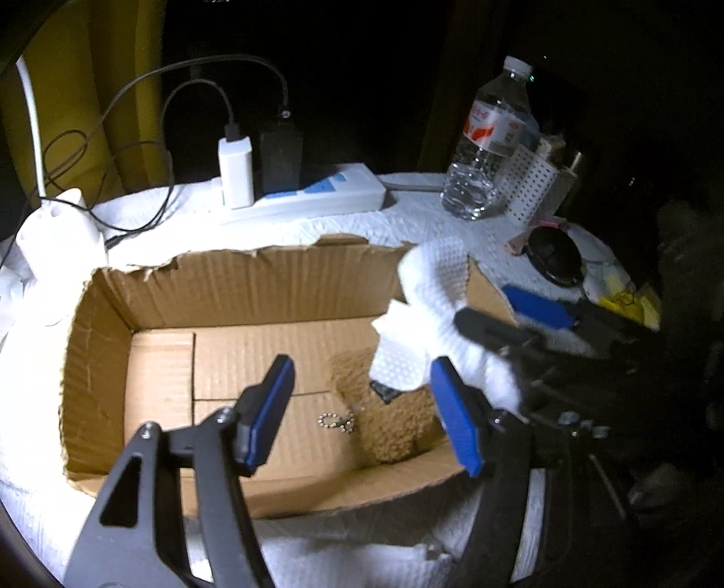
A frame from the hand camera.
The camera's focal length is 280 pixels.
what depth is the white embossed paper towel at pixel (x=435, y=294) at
16.7 centimetres

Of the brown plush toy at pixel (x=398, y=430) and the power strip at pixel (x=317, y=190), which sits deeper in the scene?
The power strip

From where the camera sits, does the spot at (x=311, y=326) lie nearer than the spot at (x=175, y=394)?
No

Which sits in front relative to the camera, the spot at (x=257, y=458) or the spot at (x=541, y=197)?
The spot at (x=257, y=458)

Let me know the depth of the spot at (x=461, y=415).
7.9 centimetres

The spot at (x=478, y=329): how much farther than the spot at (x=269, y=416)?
4.9 centimetres

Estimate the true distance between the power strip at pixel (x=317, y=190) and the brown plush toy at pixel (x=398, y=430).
22.9 centimetres

